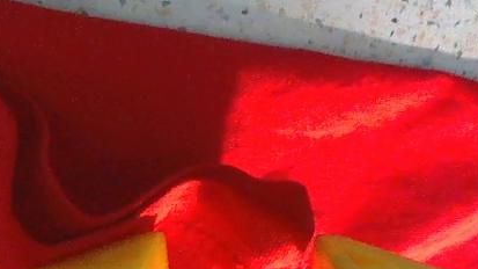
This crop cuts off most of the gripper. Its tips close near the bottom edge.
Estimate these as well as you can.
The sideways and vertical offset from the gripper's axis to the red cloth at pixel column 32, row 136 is 1.6 inches to the left and 1.0 inches up.
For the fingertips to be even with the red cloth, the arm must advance 0.2 inches.
